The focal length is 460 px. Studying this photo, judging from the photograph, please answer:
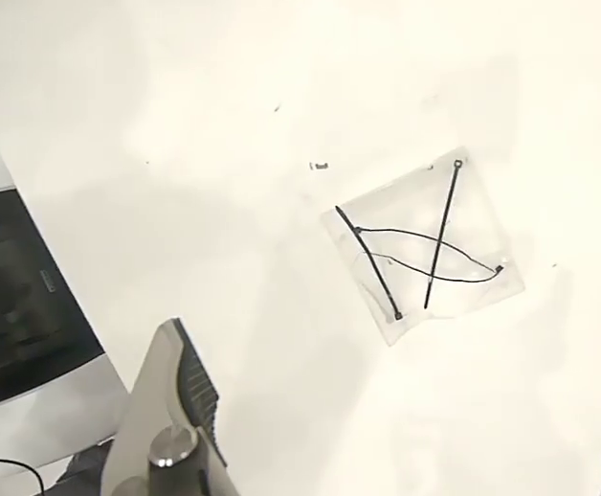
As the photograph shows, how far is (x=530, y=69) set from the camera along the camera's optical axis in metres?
0.258

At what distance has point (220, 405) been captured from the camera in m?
0.349

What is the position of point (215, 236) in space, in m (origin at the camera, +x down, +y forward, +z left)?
(-0.006, 0.325, 0.055)

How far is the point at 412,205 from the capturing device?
28.9 cm

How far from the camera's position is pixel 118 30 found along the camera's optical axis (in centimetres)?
31.3

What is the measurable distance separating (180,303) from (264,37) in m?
0.181

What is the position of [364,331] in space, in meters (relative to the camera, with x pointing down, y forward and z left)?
(0.058, 0.312, -0.044)

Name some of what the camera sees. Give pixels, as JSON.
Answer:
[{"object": "small clear plastic sheet", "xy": [482, 210]}]

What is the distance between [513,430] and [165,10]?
0.356 m

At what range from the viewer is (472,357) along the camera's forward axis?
0.298 metres

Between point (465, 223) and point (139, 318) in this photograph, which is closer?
point (465, 223)

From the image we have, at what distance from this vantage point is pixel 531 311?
0.926 feet

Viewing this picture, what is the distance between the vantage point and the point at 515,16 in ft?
0.839

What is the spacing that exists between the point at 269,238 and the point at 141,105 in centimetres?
11.4

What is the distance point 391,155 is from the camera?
0.287 metres

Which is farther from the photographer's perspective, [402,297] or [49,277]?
[49,277]

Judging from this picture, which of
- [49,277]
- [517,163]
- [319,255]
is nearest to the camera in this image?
[517,163]

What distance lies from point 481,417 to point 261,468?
0.567ft
